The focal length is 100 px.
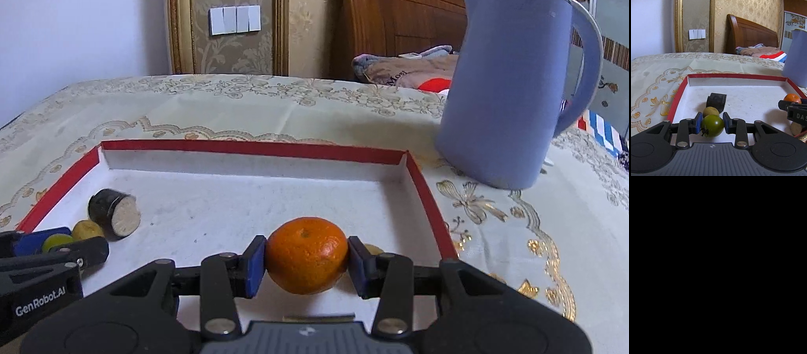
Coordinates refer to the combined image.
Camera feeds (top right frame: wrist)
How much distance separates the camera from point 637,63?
41.8cm

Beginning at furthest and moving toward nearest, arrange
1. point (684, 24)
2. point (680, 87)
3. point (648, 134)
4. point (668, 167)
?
1. point (684, 24)
2. point (680, 87)
3. point (648, 134)
4. point (668, 167)

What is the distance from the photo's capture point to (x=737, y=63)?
17.59 inches

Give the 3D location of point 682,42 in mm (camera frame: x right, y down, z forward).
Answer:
(-305, -394, 773)

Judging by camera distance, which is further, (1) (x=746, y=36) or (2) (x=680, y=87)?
(1) (x=746, y=36)

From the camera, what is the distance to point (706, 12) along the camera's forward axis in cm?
77.2

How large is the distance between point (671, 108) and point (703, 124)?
66mm

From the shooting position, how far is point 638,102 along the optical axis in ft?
0.637

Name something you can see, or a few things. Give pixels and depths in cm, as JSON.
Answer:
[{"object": "red tray", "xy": [735, 75], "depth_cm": 26.8}, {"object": "small yellow-brown fruit", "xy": [711, 111], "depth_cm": 15.0}, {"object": "dark cut cylinder", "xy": [717, 101], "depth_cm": 18.0}, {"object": "bench", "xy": [645, 84], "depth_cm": 26.2}, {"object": "green tomato", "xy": [712, 126], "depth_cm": 12.0}]

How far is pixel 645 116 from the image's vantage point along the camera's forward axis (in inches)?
6.51

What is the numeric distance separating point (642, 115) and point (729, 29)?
1.247 metres

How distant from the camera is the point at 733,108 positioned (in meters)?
0.209

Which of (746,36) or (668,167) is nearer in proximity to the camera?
(668,167)

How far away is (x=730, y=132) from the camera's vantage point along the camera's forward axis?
4.00 inches

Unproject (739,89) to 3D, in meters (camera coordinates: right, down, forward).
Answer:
(0.054, 0.005, 0.266)

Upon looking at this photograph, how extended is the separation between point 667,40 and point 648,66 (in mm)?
501

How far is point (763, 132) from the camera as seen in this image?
71 millimetres

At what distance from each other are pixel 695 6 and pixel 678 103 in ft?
2.999
